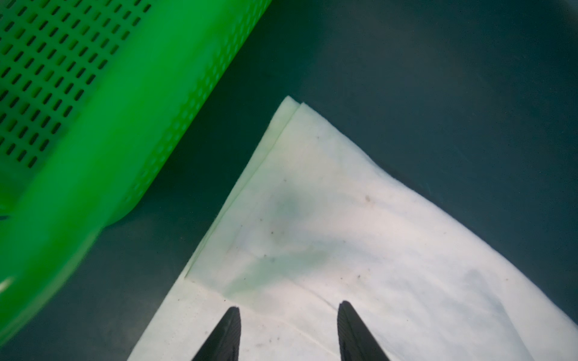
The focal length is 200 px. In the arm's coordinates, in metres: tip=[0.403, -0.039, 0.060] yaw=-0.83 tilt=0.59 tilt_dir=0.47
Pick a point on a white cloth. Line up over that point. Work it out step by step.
White cloth: pixel (322, 233)
Spot straight below the gripper: (270, 273)
Offset right in the image ≈ 0.038 m
Offset up in the image ≈ 0.026 m
Image right, in the arm's axes = (cos(yaw), sin(yaw)) = (cos(-0.83), sin(-0.83)) = (0.675, -0.738)
Image up, in the arm's axes = (-sin(yaw), cos(yaw)) = (0.738, 0.675)
Move = offset right * image right + offset up * image up = 0.038 * (0.675, -0.738) + 0.026 * (0.738, 0.675) = (0.045, -0.010) m
Goal = tip + move = (0.403, -0.039) + (0.045, -0.010) = (0.448, -0.049) m
Distance to move = sqrt(0.045^2 + (-0.010)^2) = 0.046 m
Lined up before moving (within 0.02 m)? 0.046 >= 0.02, so no
